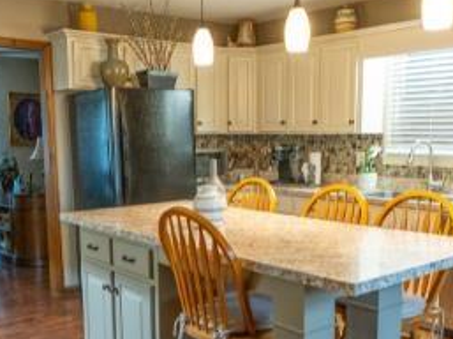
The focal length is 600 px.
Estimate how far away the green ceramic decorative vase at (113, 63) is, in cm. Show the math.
Opposite edges: (114, 38), (114, 87)
Physical size ~ 36.9 cm
Apparent size = 87 - 38 = 49 px
Distance from the camera = focal length * physical size / apparent size = 600 * 36.9 / 49 = 451.8 cm
